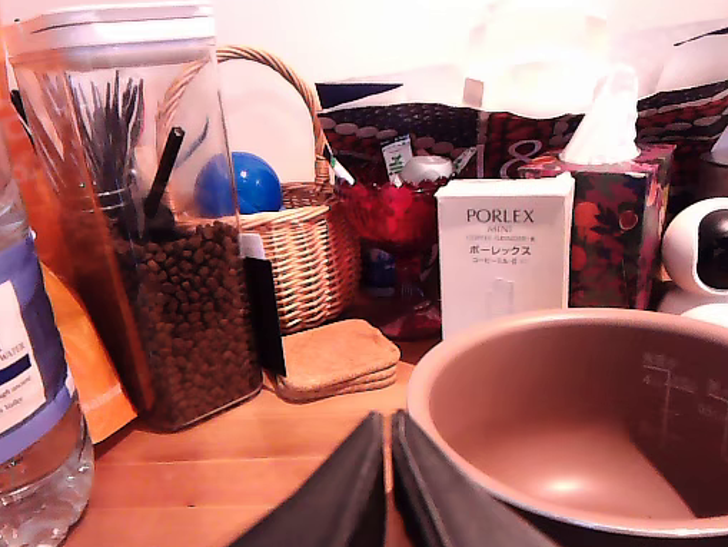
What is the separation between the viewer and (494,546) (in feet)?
0.26

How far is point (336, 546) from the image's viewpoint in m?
0.08

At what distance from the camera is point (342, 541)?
83mm

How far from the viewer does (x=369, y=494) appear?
102 millimetres

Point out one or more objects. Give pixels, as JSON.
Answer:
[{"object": "wooden tabletop", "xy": [228, 468]}, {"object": "blue ball", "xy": [239, 185]}]

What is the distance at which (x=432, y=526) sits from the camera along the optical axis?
3.38 inches

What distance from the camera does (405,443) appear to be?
0.371 feet

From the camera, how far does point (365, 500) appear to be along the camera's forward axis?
0.321 ft

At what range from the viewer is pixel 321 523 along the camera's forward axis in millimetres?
87
